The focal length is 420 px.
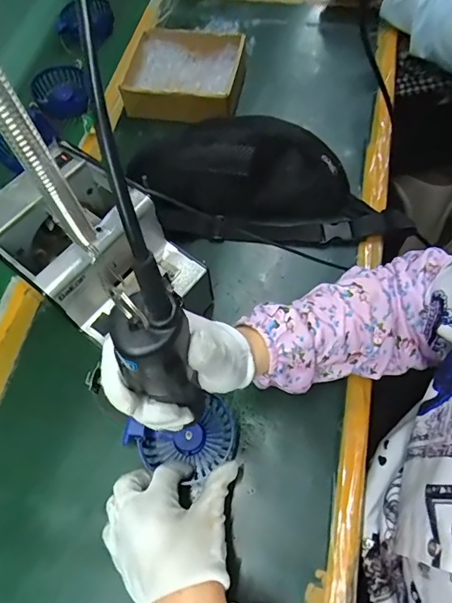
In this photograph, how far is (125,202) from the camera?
16.1cm

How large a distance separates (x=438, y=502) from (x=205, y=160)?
0.40 metres

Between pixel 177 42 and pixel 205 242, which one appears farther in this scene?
pixel 177 42

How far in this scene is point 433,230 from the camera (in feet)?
3.40

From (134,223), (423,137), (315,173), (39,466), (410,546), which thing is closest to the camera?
(134,223)

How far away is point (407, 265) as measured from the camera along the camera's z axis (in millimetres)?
381

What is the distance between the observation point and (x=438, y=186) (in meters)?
0.90

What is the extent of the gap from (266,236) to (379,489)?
30.9 centimetres

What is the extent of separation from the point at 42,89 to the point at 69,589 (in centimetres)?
61.6

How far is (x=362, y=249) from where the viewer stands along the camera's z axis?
0.50m

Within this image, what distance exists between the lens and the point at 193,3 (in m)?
0.66

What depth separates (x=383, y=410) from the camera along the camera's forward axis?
0.49 meters

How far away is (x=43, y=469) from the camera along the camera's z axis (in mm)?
432

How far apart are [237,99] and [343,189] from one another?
20.8 cm

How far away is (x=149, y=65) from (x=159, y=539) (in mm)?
582

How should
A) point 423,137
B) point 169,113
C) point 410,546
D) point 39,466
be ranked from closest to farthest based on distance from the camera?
1. point 410,546
2. point 39,466
3. point 169,113
4. point 423,137

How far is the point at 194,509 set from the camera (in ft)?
1.13

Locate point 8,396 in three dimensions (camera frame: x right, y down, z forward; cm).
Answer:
(-22.9, 10.0, 45.0)

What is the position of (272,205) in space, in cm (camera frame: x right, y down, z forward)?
(5.6, -11.6, 50.9)

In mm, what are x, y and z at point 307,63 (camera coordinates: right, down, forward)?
(122, -358, 632)

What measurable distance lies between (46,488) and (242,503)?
0.20 m

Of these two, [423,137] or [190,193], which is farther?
[423,137]

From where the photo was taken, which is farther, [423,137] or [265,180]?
[423,137]
